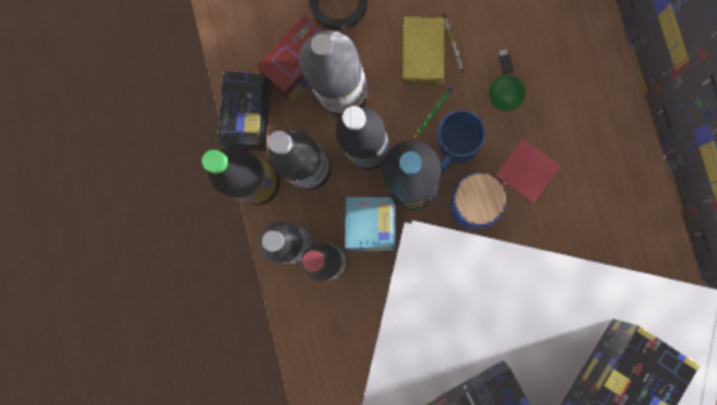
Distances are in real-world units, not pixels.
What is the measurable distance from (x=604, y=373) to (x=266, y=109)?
2.849 feet

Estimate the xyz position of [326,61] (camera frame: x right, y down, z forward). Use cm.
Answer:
(-4.5, -20.3, 112.6)

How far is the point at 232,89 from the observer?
1.347 meters

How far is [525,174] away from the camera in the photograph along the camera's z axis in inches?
53.68

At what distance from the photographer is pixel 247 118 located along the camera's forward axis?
1340 millimetres

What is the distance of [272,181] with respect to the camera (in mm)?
1330

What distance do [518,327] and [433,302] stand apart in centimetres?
8.8

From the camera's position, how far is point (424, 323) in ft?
2.522

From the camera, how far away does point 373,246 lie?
3.890ft

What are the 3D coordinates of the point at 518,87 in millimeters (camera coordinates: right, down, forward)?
(276, -199, 1322)

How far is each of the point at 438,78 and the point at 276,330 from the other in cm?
52.0

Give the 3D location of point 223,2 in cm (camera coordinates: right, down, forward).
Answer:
(-24.2, -36.4, 144.1)

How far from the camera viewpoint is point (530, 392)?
0.755 m

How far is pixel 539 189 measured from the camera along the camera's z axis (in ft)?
4.460

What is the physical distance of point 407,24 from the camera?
1.370 m
